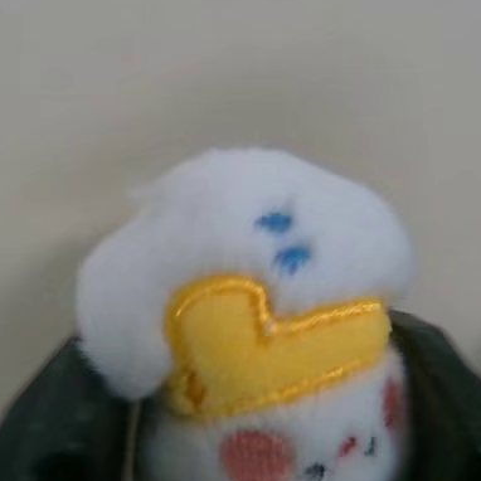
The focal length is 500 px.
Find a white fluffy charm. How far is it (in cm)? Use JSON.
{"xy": [231, 307], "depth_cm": 6.9}
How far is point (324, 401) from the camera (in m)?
0.07
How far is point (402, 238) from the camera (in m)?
0.08
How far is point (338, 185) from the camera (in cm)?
8.1
